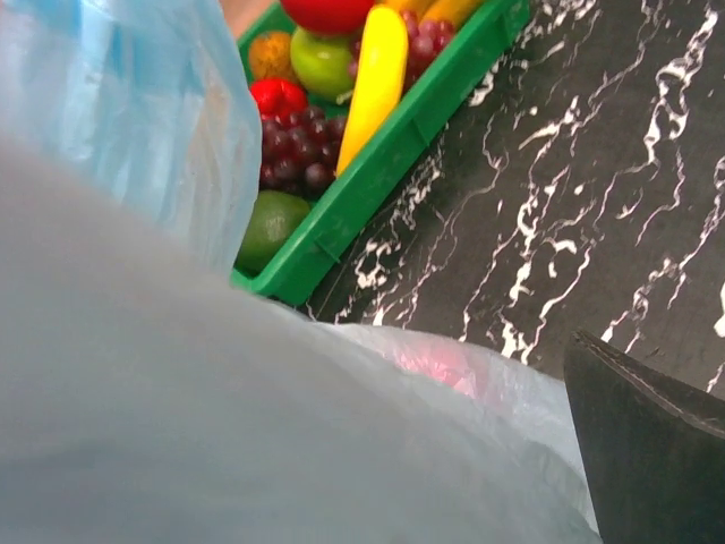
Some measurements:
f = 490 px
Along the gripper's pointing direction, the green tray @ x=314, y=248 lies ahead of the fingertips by 0.172 m.
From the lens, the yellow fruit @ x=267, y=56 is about 0.466 m away.
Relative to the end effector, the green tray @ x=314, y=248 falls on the left.
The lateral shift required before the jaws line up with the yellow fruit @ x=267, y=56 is 0.151 m to the left.
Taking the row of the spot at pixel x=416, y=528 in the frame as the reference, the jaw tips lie above it.
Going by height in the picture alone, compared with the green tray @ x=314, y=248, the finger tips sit lower.
